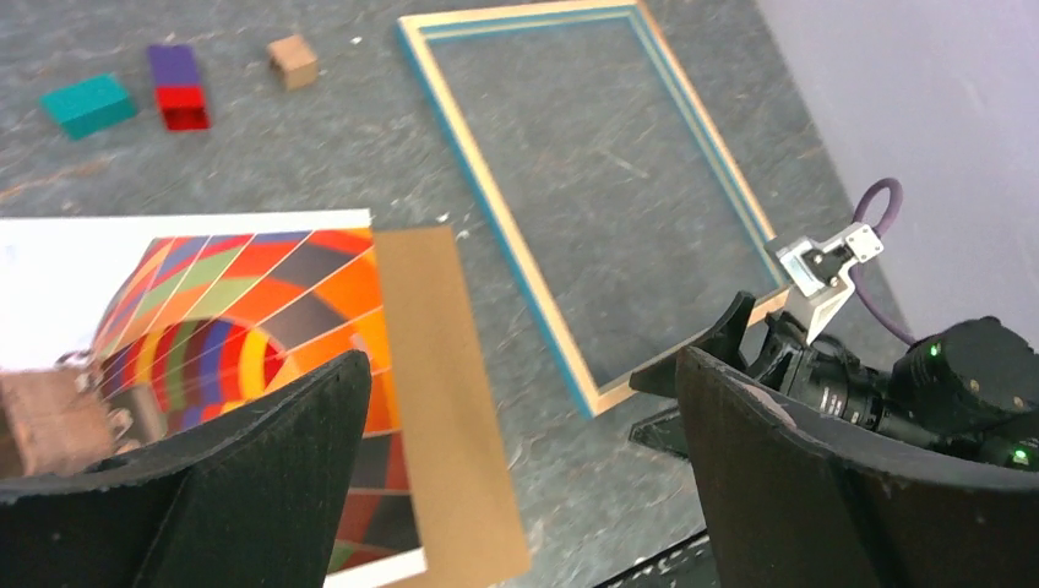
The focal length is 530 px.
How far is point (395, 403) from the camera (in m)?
0.428
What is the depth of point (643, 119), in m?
0.642
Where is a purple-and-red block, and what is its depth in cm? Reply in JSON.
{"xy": [170, 58], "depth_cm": 41.5}
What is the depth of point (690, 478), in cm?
51.2
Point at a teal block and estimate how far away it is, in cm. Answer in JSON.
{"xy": [92, 104], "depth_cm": 39.2}
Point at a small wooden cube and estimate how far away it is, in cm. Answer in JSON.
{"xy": [293, 60], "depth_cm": 45.7}
